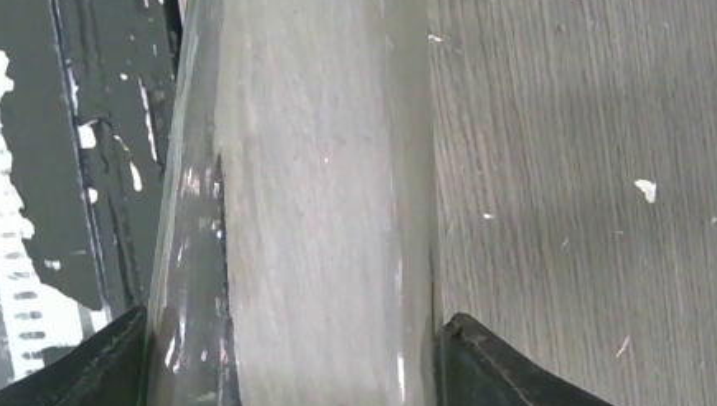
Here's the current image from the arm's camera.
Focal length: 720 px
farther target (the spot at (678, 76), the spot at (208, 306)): spot at (678, 76)
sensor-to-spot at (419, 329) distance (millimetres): 129
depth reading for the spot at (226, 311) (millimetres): 128
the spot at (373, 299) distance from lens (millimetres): 129
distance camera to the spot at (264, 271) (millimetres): 131
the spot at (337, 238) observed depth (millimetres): 132
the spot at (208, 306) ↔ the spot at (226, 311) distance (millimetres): 3
